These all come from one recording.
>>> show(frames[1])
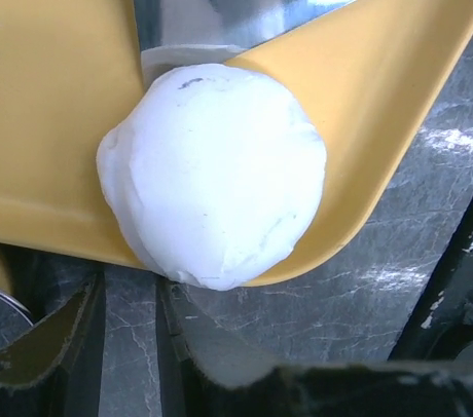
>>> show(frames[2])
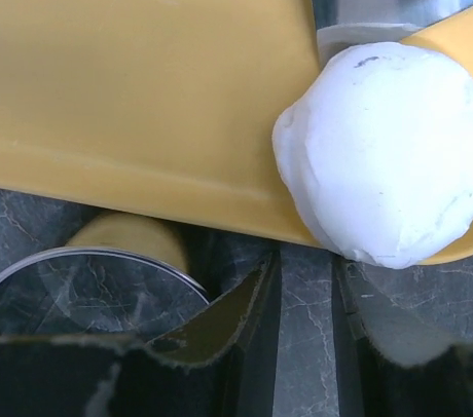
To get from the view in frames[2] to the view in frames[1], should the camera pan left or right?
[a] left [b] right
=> b
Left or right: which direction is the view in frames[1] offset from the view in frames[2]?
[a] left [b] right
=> b
